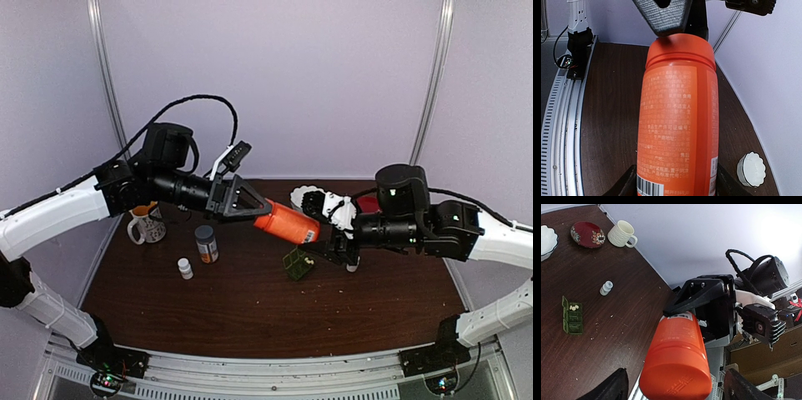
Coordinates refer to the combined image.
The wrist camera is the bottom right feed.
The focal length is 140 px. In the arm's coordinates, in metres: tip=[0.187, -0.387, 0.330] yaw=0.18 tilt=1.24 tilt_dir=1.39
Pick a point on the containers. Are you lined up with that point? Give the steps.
Containers: at (572, 320)
Where the gripper would land, going straight down: (676, 377)
Gap right in the image ≈ -0.085 m
Gap up in the image ≈ 0.135 m
Image right, in the arm's axes = (cos(yaw), sin(yaw)) = (cos(0.18), sin(0.18)) = (0.984, 0.179)
Image up, in the arm's axes = (-sin(yaw), cos(yaw)) = (-0.179, 0.984)
Move = gap right · image right + gap up · image up = -0.085 · (0.984, 0.179) + 0.135 · (-0.179, 0.984) = (-0.108, 0.118) m
New position = tip + move = (0.187, -0.387) + (-0.108, 0.118) = (0.079, -0.269) m
Length of the move = √((-0.108)² + 0.118²) = 0.160 m
Lined up (within 0.02 m)? 0.160 ≥ 0.02, so no
